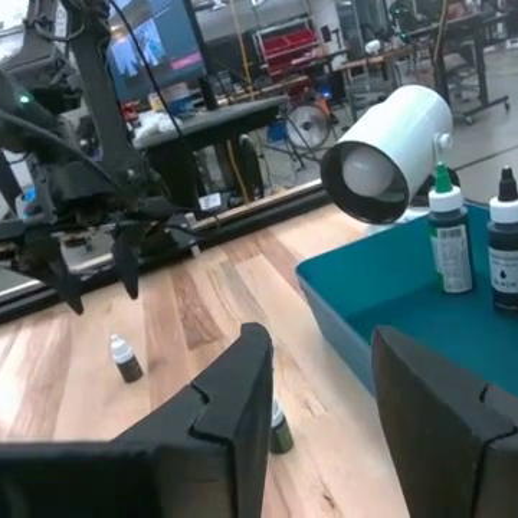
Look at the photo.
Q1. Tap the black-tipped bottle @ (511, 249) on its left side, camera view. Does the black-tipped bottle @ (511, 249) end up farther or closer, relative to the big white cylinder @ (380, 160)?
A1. Farther.

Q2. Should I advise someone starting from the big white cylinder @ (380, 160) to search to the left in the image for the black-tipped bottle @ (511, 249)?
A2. No.

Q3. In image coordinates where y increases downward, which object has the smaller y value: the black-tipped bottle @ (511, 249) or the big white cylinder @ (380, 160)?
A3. The big white cylinder.

